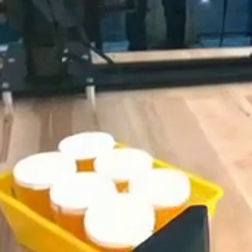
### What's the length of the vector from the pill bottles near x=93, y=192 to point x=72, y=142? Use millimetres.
81 millimeters

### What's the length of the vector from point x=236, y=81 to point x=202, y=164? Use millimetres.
260 millimeters

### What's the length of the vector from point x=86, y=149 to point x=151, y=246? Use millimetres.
332 millimeters

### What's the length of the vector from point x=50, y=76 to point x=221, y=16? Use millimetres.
2708 millimeters

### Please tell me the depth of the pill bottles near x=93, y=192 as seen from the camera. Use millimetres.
357 millimeters

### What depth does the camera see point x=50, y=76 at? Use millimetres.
713 millimeters

